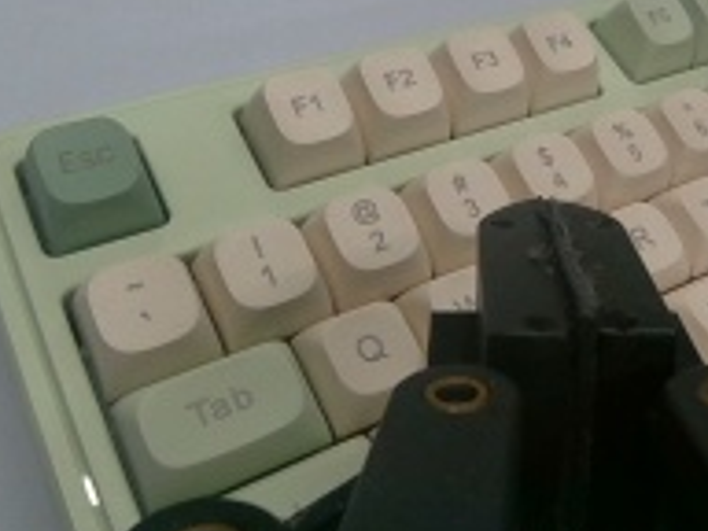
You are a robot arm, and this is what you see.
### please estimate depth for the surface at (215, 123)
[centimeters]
15.1 cm

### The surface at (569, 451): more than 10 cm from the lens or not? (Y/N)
N

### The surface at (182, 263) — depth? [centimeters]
12.7 cm

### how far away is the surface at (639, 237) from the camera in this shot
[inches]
5.6 in

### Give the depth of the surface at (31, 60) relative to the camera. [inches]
7.8 in

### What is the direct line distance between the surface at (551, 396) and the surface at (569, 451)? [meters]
0.006 m

